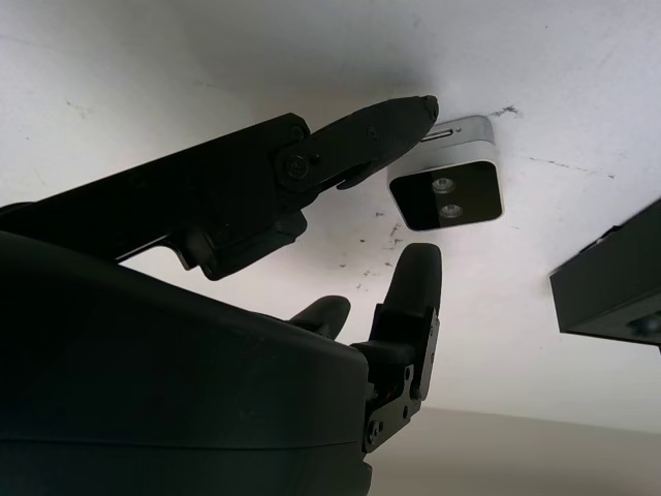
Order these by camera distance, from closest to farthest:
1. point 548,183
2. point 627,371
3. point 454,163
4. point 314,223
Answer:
point 454,163, point 548,183, point 314,223, point 627,371

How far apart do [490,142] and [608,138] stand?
5.1 centimetres

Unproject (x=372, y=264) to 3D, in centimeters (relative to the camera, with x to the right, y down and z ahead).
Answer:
(2.1, 1.0, 26.4)

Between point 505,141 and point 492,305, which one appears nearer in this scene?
point 505,141

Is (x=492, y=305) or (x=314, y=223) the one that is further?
(x=492, y=305)

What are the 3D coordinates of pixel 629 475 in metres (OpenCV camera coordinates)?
(0.540, 0.422, 0.749)

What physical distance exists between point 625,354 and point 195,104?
1.368 ft

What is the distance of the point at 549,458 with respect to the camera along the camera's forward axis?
2.441ft

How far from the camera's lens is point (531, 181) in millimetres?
178

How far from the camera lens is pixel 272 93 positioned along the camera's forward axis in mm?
152

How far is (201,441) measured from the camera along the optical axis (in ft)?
0.19

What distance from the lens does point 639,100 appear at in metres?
0.14

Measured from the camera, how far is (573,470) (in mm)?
743

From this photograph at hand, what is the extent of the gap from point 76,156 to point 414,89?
16.4 cm

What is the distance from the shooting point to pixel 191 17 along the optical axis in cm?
12.9

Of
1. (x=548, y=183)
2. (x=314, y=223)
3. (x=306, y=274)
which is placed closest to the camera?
(x=548, y=183)

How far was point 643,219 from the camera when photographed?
0.606ft

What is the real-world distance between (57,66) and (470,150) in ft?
0.51

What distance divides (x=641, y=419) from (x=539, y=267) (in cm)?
59.6

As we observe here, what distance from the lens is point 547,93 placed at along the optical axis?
5.47 inches

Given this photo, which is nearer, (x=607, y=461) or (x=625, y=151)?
(x=625, y=151)

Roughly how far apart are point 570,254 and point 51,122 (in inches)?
10.60

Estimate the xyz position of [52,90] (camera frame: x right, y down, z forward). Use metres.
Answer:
(-0.115, -0.064, 0.161)
